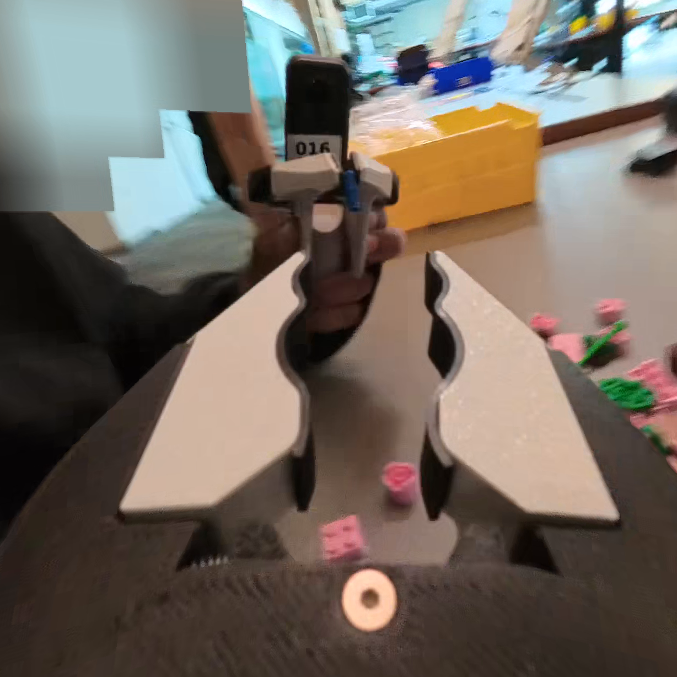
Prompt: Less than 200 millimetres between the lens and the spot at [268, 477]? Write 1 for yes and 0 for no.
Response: 1

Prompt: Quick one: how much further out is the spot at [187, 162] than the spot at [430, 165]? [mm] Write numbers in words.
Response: Four thousand two hundred sixty-eight millimetres

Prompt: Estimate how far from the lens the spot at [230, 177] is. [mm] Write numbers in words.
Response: Two thousand two hundred sixty-nine millimetres

